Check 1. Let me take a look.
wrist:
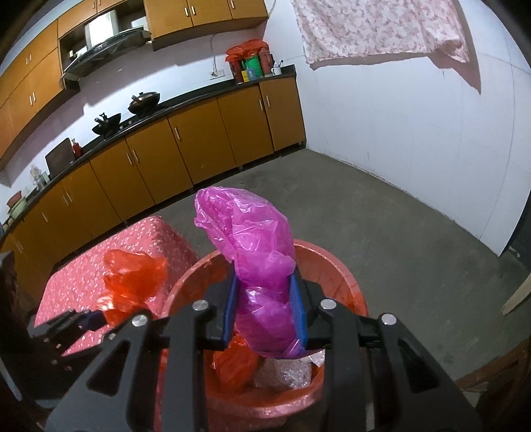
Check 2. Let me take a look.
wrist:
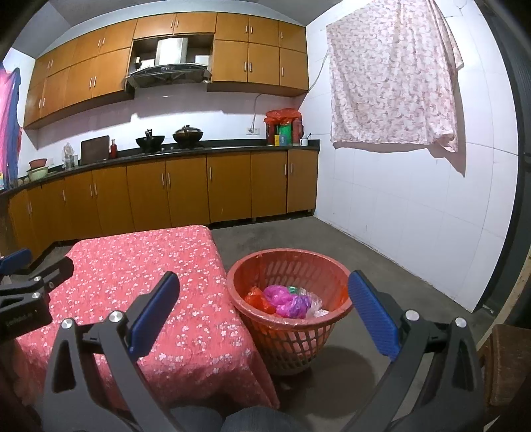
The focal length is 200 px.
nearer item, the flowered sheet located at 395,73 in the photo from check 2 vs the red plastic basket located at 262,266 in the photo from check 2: the red plastic basket
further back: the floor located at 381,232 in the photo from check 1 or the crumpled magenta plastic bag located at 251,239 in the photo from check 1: the floor
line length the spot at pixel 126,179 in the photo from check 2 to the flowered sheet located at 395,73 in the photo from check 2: 230.7 centimeters
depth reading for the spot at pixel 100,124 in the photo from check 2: 160.7 centimeters
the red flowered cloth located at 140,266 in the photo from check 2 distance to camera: 43.9 centimeters
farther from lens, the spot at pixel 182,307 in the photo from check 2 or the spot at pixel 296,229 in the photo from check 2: the spot at pixel 296,229 in the photo from check 2
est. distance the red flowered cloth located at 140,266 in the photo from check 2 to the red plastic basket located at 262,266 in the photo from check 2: 32.4 centimeters
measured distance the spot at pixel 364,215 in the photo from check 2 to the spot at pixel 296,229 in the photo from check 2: 66.6 centimeters
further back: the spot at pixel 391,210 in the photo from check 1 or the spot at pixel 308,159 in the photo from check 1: the spot at pixel 308,159 in the photo from check 1
